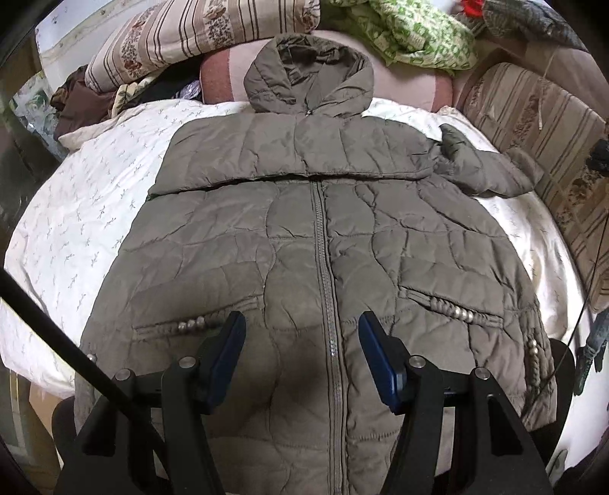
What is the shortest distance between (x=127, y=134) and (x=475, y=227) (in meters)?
0.780

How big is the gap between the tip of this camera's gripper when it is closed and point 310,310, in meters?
0.059

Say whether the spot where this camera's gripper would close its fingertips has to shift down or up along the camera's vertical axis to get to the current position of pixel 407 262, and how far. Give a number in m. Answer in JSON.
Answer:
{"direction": "up", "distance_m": 0.027}

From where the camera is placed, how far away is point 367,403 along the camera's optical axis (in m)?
0.147

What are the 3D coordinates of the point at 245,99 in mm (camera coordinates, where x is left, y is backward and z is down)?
(163, -538, -436)

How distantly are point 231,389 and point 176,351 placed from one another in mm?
59

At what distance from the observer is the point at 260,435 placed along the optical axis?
13.8 cm

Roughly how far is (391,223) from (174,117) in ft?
1.944

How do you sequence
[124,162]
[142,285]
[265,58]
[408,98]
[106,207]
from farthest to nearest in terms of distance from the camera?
[408,98], [124,162], [265,58], [106,207], [142,285]

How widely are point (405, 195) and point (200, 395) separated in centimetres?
30.6

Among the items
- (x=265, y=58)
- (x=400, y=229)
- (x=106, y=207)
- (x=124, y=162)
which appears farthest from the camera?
(x=124, y=162)

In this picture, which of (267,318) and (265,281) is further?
(265,281)

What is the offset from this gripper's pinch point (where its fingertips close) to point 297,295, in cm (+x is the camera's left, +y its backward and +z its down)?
(0.4, -6.5, -0.1)

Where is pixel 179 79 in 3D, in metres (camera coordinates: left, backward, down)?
(0.396, -0.512, -0.560)

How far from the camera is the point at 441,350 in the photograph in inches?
6.32

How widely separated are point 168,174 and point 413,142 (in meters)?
0.398

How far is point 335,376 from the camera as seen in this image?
16.0 centimetres

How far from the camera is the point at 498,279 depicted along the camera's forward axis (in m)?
0.202

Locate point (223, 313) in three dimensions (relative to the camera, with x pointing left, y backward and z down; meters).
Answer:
(0.067, -0.183, 0.049)

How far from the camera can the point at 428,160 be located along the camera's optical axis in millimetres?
325

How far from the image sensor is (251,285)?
0.199 meters

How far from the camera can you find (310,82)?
453 millimetres

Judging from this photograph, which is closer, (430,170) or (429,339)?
(429,339)

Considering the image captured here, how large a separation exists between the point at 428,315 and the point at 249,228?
7.70 inches

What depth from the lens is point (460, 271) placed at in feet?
0.652

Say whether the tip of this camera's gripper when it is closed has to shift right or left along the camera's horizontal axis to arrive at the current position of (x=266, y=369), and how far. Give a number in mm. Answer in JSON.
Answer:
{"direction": "left", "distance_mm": 27}

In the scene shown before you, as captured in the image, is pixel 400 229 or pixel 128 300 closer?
pixel 128 300
